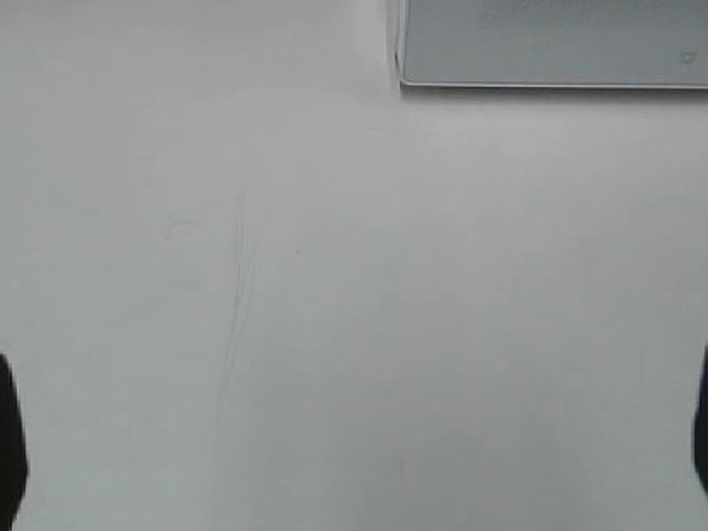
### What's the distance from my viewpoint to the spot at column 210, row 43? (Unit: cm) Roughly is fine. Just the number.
56

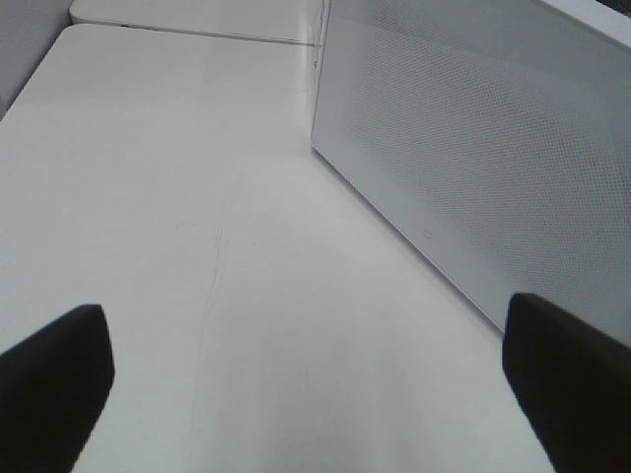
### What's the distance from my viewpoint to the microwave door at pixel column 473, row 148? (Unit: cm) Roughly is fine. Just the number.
36

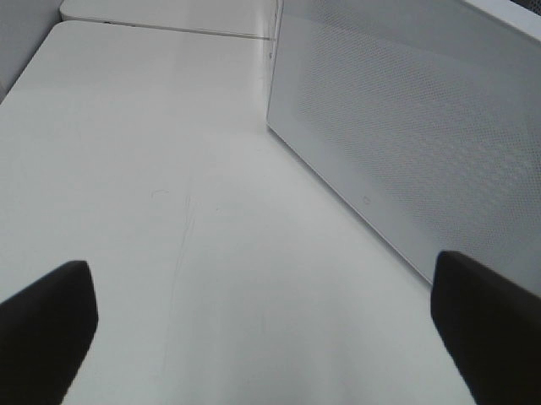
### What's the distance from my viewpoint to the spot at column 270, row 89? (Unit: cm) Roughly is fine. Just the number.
51

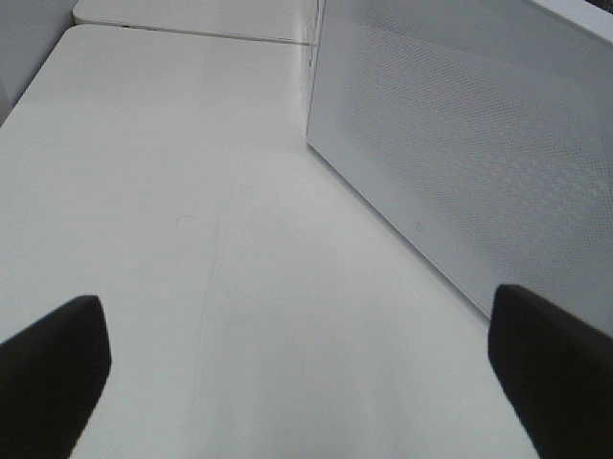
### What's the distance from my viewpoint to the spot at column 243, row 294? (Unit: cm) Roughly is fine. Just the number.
42

